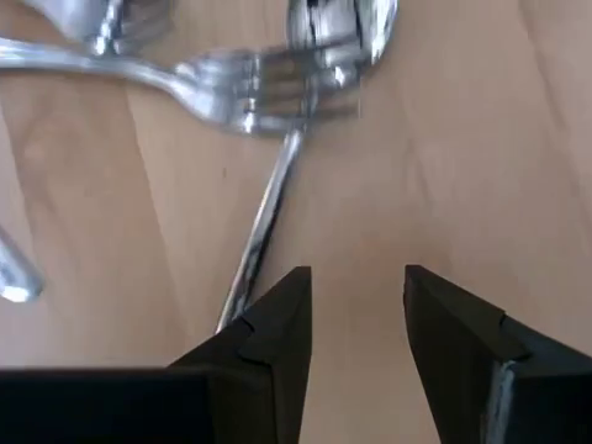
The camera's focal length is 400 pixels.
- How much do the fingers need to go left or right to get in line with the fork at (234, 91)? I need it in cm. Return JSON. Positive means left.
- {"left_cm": 4.1}
